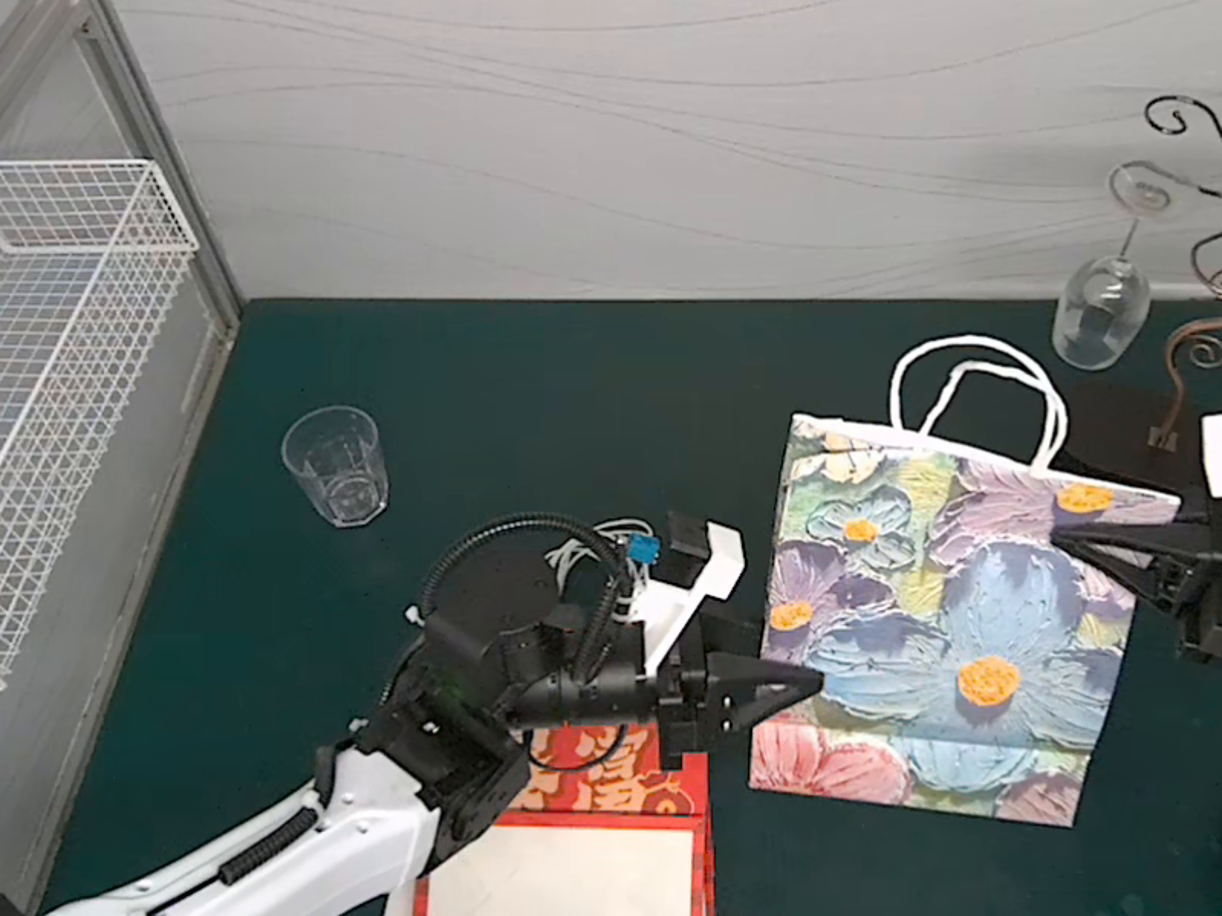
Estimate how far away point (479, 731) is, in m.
0.627
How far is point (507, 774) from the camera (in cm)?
61.0
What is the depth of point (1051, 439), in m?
0.565
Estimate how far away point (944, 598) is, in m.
0.646
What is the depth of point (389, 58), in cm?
103.3
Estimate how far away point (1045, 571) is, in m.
0.635
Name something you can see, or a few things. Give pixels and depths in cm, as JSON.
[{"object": "wine glass", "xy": [1103, 305], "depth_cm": 95.4}]
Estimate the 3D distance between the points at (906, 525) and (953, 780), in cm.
19.4
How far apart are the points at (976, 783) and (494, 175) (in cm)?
76.0
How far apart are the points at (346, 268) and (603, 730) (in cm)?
74.7
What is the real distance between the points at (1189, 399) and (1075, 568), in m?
0.487
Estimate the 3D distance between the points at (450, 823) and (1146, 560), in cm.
40.7
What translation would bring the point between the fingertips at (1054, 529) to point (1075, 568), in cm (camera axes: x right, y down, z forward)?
1.6, 2.3, 1.3
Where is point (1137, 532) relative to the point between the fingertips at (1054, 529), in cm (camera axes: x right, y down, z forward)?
3.5, -0.1, -2.8
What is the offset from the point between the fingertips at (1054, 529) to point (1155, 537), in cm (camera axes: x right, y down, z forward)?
4.2, 0.0, -3.5
